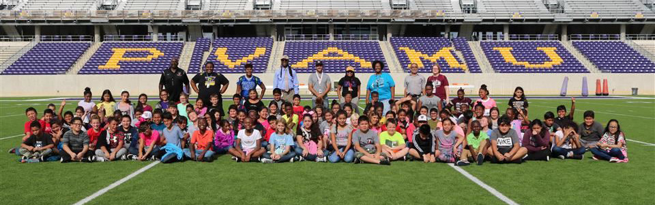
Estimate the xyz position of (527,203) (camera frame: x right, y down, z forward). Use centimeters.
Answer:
(231, 117, 583)

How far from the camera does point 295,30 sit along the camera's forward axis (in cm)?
4603

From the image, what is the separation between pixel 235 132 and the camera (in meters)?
9.77

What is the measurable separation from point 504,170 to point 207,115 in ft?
17.9

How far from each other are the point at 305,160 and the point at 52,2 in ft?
158

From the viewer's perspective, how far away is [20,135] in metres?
12.4

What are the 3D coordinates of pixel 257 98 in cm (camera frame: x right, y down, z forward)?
(-155, -10, 1117)

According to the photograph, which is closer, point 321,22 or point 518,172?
point 518,172

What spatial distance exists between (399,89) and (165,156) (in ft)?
95.7

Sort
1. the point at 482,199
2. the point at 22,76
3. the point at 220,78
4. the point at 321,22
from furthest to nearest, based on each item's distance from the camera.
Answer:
the point at 321,22
the point at 22,76
the point at 220,78
the point at 482,199

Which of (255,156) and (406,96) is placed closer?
(255,156)

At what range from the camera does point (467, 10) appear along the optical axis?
46531mm

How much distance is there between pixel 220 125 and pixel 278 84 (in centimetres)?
292

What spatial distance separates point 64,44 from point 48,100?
52.9 ft

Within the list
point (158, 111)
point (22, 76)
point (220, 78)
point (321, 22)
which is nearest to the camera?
point (158, 111)

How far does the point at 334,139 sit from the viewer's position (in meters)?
8.78

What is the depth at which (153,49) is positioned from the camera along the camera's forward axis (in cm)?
4112

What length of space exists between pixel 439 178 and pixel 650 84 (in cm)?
3691

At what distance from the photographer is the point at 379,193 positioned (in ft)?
20.8

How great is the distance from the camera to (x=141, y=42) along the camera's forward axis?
42.4 m

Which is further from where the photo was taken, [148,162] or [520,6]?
[520,6]

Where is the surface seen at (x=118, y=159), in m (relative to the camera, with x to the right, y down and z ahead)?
(-3.64, 0.99, 8.76)

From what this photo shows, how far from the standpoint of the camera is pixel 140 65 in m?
38.2
